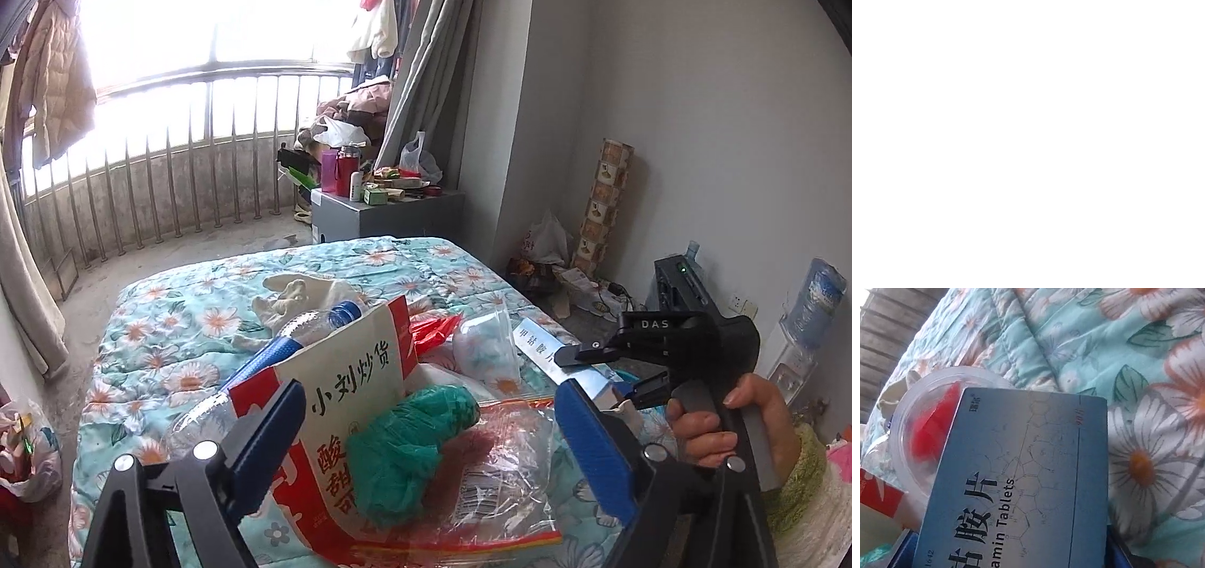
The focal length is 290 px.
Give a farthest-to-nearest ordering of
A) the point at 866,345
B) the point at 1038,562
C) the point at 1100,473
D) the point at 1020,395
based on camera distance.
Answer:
the point at 866,345 > the point at 1020,395 > the point at 1100,473 > the point at 1038,562

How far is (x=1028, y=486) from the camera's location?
0.11m

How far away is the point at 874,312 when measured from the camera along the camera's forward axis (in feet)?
6.12

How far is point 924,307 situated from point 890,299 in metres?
0.29

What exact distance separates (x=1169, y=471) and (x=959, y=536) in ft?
0.36

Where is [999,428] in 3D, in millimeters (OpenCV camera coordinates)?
(-14, 0, 123)

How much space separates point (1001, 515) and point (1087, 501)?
32 mm

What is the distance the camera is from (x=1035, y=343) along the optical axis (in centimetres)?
24.3

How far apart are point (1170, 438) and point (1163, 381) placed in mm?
35

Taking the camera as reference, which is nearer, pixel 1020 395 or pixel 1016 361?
pixel 1020 395

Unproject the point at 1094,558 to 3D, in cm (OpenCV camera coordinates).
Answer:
(2.2, 4.4, 9.1)

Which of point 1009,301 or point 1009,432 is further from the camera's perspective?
point 1009,301

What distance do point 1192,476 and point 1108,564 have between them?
0.07 m

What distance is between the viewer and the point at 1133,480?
0.15m

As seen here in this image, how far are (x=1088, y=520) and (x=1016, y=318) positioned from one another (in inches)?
9.02

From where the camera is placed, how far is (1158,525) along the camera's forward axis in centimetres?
13.2

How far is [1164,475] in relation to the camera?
0.458 feet

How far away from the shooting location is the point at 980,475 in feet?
0.36

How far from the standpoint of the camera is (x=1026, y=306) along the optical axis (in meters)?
0.28

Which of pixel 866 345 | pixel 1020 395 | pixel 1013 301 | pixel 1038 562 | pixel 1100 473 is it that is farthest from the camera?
pixel 866 345

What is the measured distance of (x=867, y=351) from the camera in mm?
2039

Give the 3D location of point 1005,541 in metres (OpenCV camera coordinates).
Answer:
(-0.009, 0.039, 0.095)

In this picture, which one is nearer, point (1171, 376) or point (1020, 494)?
point (1020, 494)
